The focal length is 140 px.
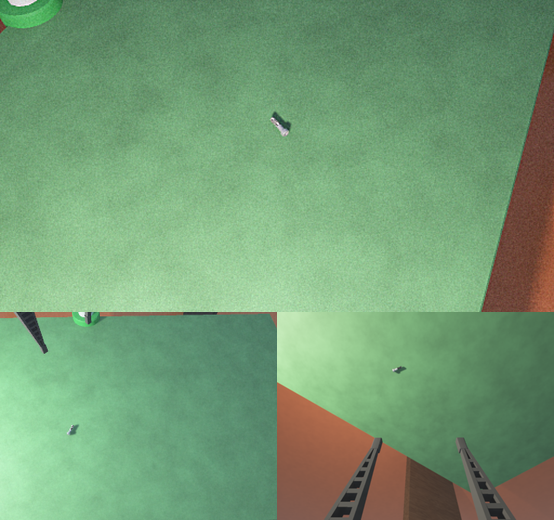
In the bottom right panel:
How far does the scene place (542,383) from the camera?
425 millimetres

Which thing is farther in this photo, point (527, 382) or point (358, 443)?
point (358, 443)

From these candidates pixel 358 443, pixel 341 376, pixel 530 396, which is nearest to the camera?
pixel 341 376

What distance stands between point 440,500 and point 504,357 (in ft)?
4.76

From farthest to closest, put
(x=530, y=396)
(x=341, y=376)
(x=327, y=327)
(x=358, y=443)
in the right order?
(x=358, y=443) → (x=530, y=396) → (x=341, y=376) → (x=327, y=327)

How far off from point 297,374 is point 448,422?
1.596 feet

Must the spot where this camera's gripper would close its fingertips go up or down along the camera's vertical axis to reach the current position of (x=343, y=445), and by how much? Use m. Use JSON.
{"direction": "down", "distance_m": 0.321}

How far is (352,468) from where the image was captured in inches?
74.94

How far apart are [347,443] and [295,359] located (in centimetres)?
144.8

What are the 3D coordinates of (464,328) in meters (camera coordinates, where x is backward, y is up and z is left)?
(-0.351, 0.217, -0.120)

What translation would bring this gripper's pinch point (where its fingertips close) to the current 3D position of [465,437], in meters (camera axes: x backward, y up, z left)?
(-0.381, -0.057, -0.186)

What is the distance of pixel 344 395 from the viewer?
17.44 inches

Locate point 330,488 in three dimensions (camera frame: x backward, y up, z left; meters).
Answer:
(-2.139, -1.094, 1.277)

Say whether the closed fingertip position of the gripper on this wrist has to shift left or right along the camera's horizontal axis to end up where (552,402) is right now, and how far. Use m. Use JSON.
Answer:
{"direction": "right", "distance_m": 0.440}

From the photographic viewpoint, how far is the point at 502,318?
0.34 metres

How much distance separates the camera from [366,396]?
17.55 inches

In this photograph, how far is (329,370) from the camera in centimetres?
40.3

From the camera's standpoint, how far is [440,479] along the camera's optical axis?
5.458ft

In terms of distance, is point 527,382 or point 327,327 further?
point 527,382

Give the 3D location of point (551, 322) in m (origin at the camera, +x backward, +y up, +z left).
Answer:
(-0.345, 0.228, -0.332)

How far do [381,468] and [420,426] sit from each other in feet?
5.32

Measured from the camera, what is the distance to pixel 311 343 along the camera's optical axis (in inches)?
14.45

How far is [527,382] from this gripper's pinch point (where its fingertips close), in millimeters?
446

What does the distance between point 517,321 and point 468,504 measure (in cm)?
274.4

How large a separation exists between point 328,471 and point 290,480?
0.65 metres

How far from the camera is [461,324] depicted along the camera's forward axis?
346mm
